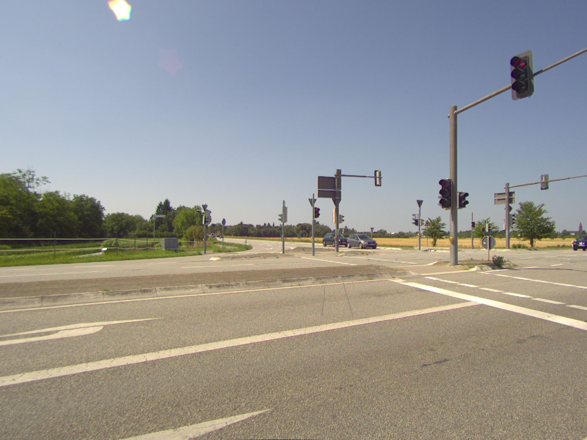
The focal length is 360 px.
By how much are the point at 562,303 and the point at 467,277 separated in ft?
11.3

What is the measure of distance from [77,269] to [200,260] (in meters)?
5.17

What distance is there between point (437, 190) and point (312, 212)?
9611mm

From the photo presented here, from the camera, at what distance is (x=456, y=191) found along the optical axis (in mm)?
14704

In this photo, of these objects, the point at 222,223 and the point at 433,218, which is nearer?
the point at 222,223

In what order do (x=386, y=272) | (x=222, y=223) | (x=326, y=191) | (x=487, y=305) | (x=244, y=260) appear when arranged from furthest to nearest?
(x=222, y=223) > (x=326, y=191) > (x=244, y=260) > (x=386, y=272) > (x=487, y=305)

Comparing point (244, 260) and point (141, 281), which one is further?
point (244, 260)

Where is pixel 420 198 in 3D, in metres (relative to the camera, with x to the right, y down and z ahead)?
(12.31, -2.01, 35.48)

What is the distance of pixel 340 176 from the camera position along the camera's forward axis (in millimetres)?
29637

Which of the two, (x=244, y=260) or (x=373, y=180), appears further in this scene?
(x=373, y=180)

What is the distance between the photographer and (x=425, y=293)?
799cm

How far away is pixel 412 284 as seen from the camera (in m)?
9.28

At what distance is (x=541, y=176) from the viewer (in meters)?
35.1

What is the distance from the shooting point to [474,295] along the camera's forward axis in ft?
26.0

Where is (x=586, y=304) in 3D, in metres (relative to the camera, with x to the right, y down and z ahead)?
(5.63, 1.57, 7.13)

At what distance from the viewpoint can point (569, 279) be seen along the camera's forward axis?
1069cm

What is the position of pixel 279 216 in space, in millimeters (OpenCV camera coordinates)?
(-1079, -252, 26728)

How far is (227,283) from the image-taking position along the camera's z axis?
8.36 m

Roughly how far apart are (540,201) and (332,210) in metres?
49.6

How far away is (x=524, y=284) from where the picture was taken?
9680 mm

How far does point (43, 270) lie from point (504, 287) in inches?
546

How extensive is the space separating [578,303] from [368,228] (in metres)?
52.0

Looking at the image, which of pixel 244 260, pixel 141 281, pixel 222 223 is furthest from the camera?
pixel 222 223
